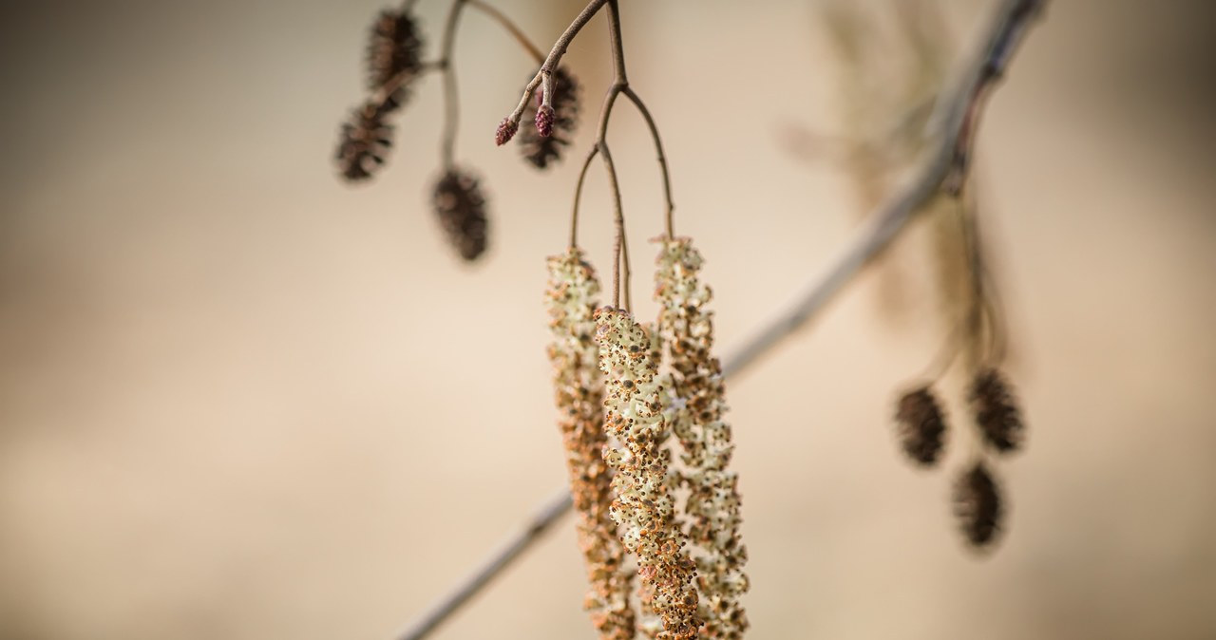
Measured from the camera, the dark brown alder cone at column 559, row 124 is 14 centimeters away.
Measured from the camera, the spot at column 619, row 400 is 10 centimeters away.
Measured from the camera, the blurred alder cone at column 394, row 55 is 16 centimeters away.
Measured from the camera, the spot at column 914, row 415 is 20 centimeters away.
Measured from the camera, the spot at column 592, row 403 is 12 centimeters away.
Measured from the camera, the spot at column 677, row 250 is 11 centimeters away.
